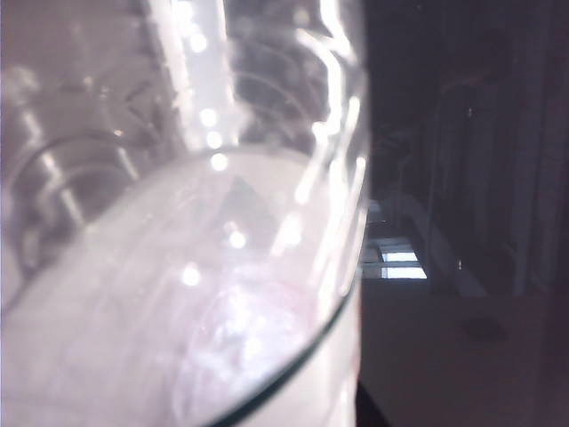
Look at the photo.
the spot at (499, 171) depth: 13.6 in
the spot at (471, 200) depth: 14.0 in
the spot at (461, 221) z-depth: 14.1 in
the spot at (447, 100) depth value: 13.6 in
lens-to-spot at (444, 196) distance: 14.2 in
